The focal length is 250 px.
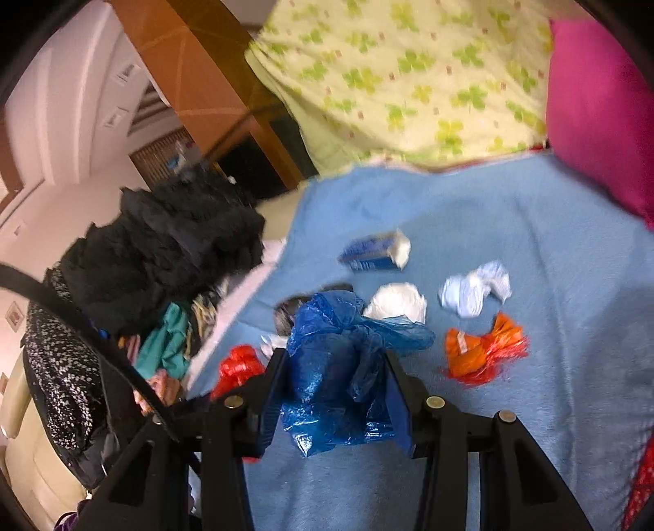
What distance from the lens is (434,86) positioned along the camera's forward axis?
1.831ft

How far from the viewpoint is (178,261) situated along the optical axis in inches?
22.13

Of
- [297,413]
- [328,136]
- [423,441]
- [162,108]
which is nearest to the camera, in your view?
[423,441]

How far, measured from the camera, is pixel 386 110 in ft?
2.107

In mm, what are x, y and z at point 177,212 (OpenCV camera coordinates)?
(-406, -200, 555)

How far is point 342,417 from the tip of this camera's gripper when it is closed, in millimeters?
35

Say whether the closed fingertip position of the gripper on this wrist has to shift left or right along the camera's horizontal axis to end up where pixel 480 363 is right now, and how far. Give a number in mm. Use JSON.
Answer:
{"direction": "right", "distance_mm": 115}

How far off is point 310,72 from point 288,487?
1.125m

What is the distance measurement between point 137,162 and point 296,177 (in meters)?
4.119

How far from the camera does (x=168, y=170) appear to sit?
3.369 meters

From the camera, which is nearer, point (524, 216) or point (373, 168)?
point (524, 216)

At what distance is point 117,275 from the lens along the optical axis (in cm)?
50.2

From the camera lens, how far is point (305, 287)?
0.438 metres

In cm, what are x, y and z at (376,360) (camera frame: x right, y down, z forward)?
(2.2, 3.5, 11.6)

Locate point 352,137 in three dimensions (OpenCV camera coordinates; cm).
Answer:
(8.4, -57.5, 83.5)

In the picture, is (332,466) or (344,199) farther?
(344,199)

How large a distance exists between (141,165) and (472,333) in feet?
15.989

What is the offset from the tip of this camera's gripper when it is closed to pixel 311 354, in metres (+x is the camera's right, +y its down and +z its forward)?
(-0.010, -0.006, -0.016)

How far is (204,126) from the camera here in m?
0.831

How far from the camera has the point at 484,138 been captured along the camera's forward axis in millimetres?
508

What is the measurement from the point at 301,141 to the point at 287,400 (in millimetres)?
1085

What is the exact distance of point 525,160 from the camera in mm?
386

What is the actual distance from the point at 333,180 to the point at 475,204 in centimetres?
37.6

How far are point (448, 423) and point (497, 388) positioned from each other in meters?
0.139

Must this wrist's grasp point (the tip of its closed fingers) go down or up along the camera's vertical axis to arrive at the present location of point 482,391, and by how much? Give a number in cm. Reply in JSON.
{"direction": "down", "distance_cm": 4.6}

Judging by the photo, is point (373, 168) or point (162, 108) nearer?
point (373, 168)

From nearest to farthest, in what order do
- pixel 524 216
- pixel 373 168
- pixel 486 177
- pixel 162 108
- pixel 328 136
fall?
pixel 524 216
pixel 486 177
pixel 373 168
pixel 328 136
pixel 162 108
